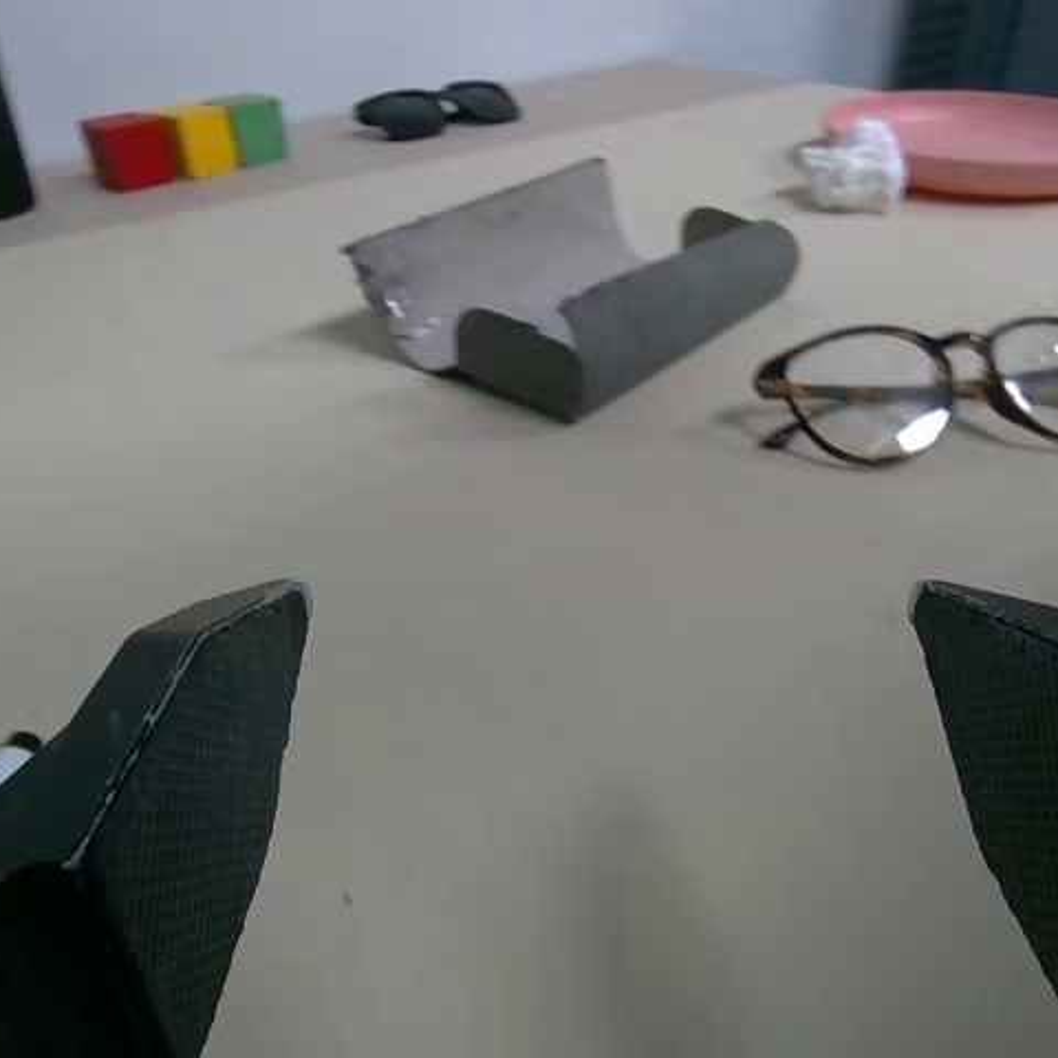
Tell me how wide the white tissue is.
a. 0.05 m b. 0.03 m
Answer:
a.
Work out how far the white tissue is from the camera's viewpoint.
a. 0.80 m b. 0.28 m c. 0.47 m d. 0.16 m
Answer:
c.
